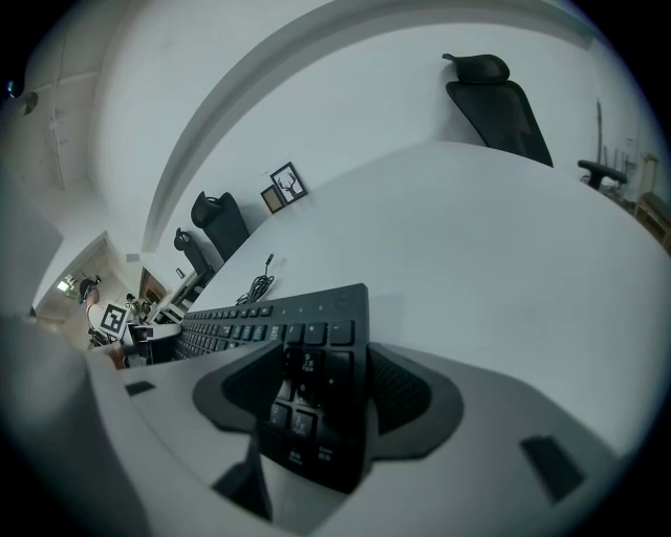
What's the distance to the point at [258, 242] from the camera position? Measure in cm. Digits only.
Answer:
54.2
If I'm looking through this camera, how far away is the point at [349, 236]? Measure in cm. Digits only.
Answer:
23.9
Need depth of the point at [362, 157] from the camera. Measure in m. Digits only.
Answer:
0.664
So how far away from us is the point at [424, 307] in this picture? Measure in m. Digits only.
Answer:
0.106
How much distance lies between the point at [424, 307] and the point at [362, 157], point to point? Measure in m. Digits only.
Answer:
0.793
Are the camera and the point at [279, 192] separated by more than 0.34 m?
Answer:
Yes.
